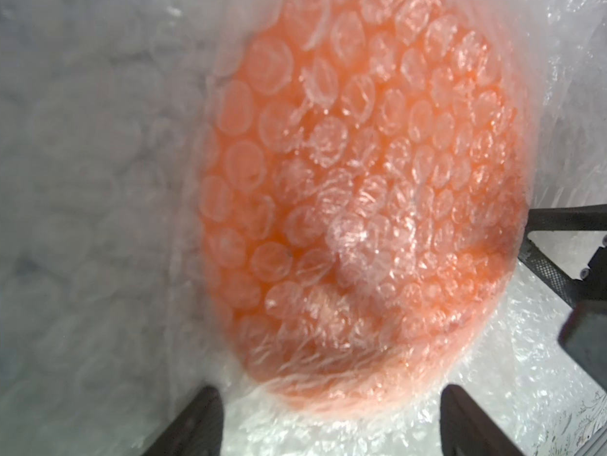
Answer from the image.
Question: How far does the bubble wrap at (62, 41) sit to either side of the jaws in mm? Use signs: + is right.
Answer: -51

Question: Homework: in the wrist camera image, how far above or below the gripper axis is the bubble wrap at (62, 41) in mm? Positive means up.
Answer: 88

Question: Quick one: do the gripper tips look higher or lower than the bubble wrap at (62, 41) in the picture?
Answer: lower

